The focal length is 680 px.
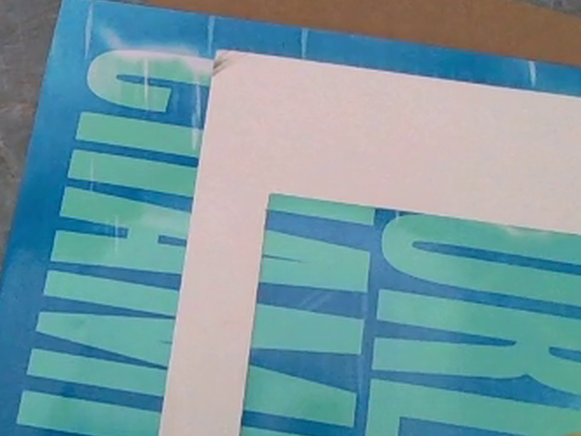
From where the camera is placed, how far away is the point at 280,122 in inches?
9.41

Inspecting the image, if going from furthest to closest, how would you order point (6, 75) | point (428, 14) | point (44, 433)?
point (428, 14)
point (6, 75)
point (44, 433)

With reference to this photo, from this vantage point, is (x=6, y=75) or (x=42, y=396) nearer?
(x=42, y=396)

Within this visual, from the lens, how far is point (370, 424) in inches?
8.65

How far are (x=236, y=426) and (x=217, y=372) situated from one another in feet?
0.058

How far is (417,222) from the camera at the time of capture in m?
0.237

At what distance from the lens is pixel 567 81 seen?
10.06 inches

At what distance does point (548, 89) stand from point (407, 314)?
0.097 m

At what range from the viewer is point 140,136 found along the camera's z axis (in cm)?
23.2

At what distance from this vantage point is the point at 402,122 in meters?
0.244

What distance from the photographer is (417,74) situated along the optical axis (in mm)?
250

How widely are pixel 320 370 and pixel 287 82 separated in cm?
10.0

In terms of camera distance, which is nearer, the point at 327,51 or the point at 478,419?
the point at 478,419

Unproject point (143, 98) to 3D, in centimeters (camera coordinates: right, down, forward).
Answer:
(-5.2, -4.2, 23.6)

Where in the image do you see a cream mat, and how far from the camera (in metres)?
[480,157], 0.245 metres

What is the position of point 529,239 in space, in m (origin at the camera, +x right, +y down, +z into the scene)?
(0.079, 0.007, 0.240)

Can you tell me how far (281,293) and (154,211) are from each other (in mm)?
51

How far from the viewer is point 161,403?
0.699 feet
